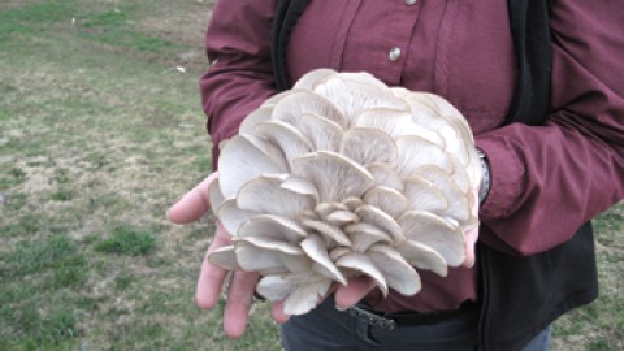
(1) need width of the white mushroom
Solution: 26.7 cm
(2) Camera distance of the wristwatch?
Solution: 113.2 cm
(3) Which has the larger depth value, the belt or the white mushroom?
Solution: The belt
